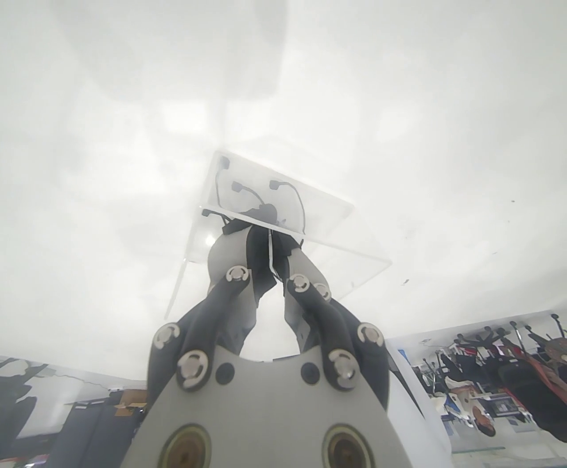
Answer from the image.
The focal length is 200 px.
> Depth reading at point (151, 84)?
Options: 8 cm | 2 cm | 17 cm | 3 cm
8 cm
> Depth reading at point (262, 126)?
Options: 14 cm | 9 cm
9 cm
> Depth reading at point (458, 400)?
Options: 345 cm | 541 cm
345 cm
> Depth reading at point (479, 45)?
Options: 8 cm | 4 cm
8 cm
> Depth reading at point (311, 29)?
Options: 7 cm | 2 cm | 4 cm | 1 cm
7 cm
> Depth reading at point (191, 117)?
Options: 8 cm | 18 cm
8 cm
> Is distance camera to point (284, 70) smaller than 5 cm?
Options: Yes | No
No
